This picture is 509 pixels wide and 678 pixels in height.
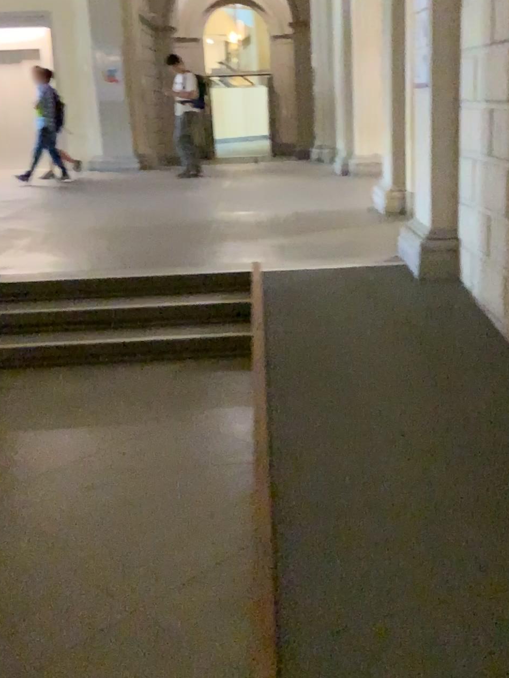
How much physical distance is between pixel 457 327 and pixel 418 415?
107 centimetres

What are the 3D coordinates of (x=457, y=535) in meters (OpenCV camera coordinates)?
(0.66, 0.64, 2.78)

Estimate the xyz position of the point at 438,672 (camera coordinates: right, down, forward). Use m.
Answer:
(0.48, 0.86, 2.24)

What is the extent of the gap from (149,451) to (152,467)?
18 cm

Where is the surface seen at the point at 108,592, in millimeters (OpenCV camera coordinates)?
(-463, 807, 2806)

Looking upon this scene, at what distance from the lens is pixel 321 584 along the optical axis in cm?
260

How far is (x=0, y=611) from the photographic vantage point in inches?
108

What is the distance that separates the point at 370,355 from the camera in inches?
166

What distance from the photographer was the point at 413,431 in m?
3.46

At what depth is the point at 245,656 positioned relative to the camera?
95.7 inches

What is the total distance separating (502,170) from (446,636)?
2511 millimetres

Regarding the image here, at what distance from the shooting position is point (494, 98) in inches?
166

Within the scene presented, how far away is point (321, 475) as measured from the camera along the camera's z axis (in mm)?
3198

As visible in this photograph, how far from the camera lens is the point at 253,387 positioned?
12.3 feet

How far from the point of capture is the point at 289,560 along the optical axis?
2.72m
